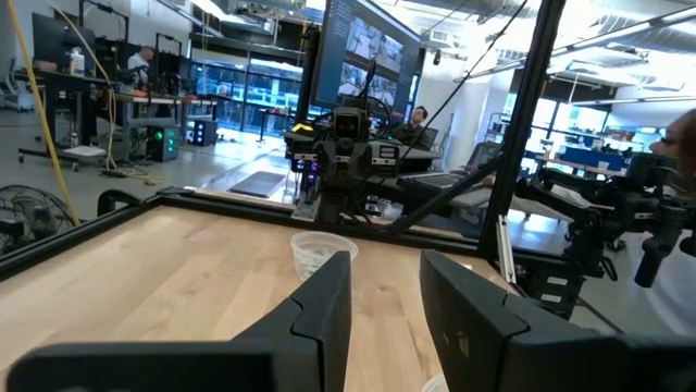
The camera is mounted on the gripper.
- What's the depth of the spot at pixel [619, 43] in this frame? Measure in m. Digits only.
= 3.71
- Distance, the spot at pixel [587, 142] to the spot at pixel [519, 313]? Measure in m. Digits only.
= 5.49
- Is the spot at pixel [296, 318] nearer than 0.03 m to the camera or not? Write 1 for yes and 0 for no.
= 0
